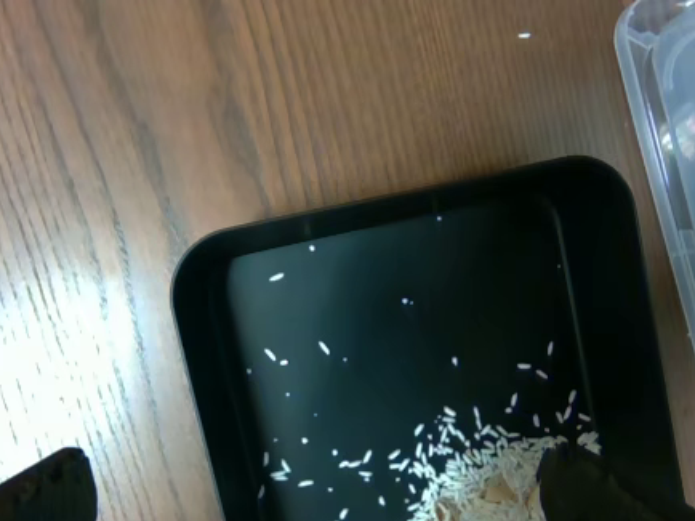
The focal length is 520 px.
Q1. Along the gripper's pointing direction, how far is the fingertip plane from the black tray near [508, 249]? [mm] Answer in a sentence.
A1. Along where the gripper points, the separation between its tips and the black tray near [508, 249] is 158 mm.

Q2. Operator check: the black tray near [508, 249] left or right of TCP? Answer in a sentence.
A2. Relative to my fingers, the black tray near [508, 249] is on my right.

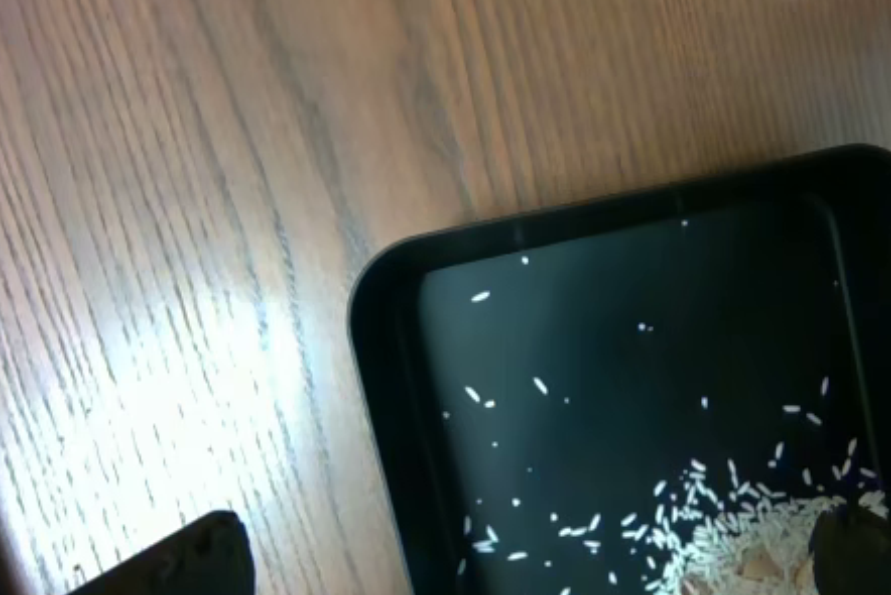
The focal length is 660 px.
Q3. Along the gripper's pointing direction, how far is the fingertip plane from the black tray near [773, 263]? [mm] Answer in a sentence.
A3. Along where the gripper points, the separation between its tips and the black tray near [773, 263] is 158 mm.

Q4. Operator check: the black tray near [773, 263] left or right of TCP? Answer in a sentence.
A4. Relative to my fingers, the black tray near [773, 263] is on my right.

